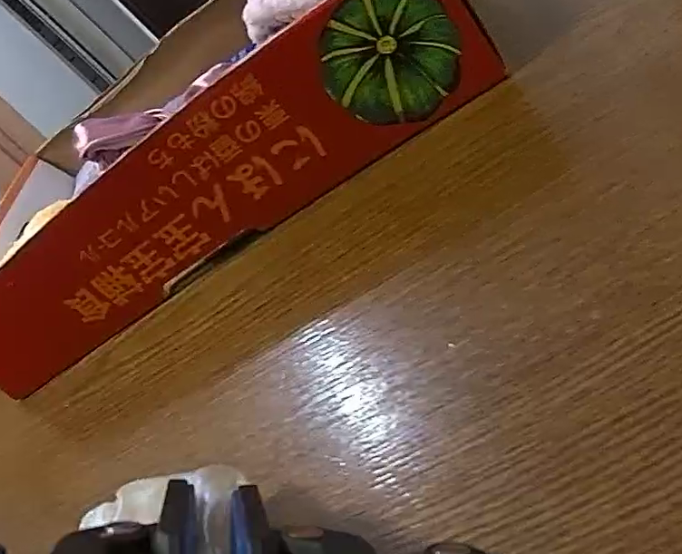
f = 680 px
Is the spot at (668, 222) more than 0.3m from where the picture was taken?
No.
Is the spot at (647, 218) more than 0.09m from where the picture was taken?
Yes.
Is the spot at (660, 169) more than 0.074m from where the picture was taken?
Yes.
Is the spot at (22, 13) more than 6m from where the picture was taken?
No.
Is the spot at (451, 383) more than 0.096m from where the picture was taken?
Yes.
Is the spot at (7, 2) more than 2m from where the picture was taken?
Yes.
